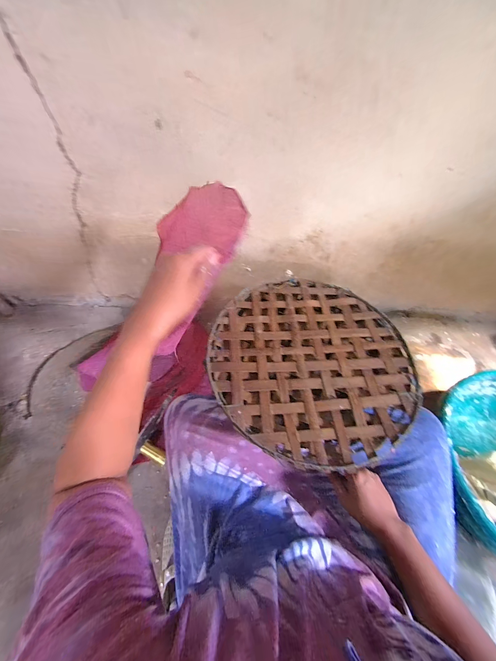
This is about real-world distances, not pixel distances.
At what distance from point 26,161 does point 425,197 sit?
3.089 ft

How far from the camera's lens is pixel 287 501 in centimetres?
46.4

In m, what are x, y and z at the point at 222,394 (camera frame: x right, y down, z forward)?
(-0.050, 0.124, 0.473)

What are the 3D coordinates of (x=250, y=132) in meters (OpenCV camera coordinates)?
(0.006, -0.412, 0.506)

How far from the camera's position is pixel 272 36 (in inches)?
15.77

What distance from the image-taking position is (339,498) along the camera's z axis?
45.1 centimetres

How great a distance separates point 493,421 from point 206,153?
1043 mm

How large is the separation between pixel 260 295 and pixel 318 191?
290mm

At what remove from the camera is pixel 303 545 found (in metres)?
0.365

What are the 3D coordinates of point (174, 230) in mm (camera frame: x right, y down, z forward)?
(-151, -206, 503)

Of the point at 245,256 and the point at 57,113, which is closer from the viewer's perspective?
the point at 57,113

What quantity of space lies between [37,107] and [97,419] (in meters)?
0.634

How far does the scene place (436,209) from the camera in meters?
0.606

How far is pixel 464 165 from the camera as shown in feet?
1.740

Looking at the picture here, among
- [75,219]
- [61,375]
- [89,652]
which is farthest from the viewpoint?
[61,375]

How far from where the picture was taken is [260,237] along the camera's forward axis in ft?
2.282

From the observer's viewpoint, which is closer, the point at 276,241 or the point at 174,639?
the point at 174,639

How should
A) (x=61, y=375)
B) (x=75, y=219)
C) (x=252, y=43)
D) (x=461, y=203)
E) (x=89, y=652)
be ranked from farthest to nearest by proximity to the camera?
1. (x=61, y=375)
2. (x=75, y=219)
3. (x=461, y=203)
4. (x=252, y=43)
5. (x=89, y=652)

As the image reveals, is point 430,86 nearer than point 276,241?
Yes

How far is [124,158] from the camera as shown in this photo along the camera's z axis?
1.807 ft

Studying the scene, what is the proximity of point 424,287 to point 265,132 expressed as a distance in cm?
67.7

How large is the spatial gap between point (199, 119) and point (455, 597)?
0.912 metres

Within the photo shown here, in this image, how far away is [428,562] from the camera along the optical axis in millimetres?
370
